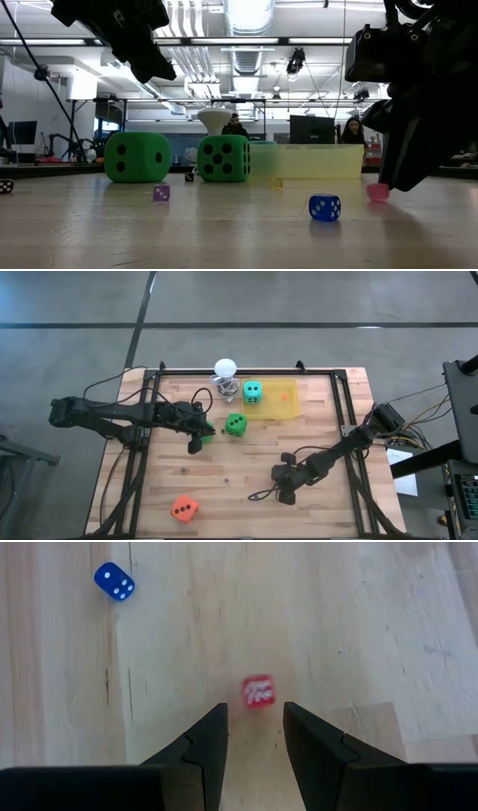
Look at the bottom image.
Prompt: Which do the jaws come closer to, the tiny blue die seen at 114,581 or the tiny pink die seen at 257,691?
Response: the tiny pink die

